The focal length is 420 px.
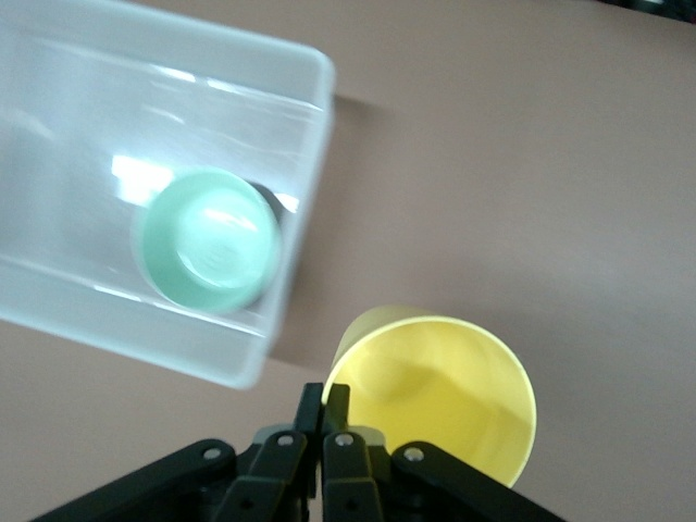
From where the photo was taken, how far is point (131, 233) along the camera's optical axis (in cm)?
39.6

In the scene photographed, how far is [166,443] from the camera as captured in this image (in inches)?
16.20

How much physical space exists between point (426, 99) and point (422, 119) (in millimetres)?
17

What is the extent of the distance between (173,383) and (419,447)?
1.170ft

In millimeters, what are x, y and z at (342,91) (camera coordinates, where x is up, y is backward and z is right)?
(154, -373, -8)

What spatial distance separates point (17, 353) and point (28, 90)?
0.828 feet

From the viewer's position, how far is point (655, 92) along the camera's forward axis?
358mm

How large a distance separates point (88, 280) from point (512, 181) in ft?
1.334

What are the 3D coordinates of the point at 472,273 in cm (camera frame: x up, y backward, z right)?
(-0.7, -38.0, 10.9)

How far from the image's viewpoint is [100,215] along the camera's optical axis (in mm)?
396

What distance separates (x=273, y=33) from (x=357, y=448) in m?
0.371

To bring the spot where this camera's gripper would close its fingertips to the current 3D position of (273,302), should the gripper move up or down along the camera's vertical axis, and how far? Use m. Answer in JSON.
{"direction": "up", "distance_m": 0.031}

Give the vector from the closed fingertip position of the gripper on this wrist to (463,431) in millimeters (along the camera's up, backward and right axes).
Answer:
(-15, -32, 63)

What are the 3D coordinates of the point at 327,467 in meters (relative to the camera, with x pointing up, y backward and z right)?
(-0.049, -0.103, -0.006)

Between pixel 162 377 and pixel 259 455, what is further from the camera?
pixel 162 377

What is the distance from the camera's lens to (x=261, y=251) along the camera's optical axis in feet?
1.280

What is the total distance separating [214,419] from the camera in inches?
16.02

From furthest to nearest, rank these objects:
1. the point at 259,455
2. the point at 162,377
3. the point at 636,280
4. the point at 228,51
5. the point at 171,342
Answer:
the point at 162,377 > the point at 636,280 > the point at 171,342 > the point at 228,51 > the point at 259,455

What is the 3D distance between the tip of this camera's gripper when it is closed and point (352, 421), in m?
0.057

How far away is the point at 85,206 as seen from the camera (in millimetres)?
396

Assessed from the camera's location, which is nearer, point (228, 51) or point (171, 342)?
point (228, 51)

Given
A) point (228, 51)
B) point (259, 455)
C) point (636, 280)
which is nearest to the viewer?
point (259, 455)

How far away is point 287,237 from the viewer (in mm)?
387

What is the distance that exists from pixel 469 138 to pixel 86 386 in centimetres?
43.3

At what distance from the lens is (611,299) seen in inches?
14.75

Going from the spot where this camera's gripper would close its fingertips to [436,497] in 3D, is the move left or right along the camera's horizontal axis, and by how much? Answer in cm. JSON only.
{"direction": "right", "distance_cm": 3.0}
